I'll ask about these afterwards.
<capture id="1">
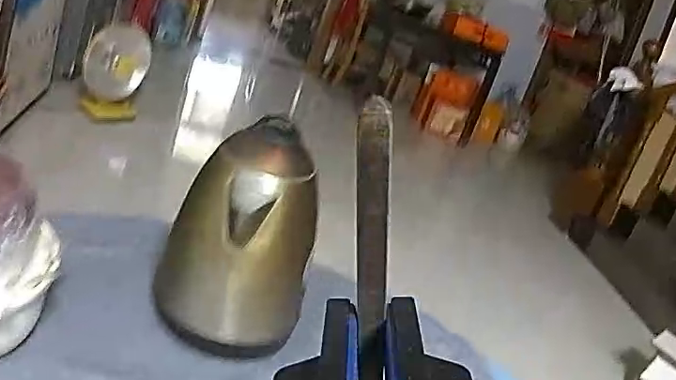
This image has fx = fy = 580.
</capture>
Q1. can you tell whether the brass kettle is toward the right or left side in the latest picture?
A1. left

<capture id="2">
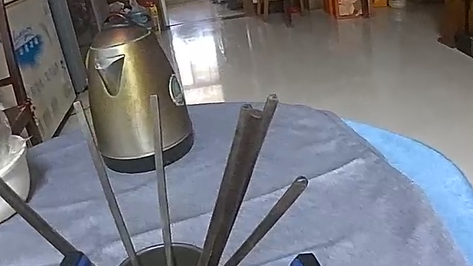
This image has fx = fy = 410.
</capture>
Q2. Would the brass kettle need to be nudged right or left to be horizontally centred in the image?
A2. right

